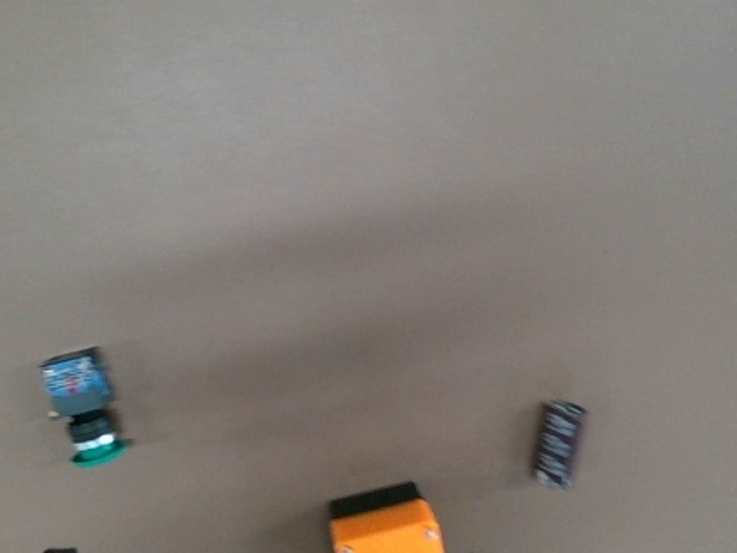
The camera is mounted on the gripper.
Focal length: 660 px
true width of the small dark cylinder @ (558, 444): 3.6 centimetres
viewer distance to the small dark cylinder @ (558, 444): 49.7 centimetres
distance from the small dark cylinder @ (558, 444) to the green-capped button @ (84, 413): 34.7 centimetres
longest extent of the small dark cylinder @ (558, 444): 6.6 centimetres
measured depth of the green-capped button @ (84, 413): 45.9 centimetres
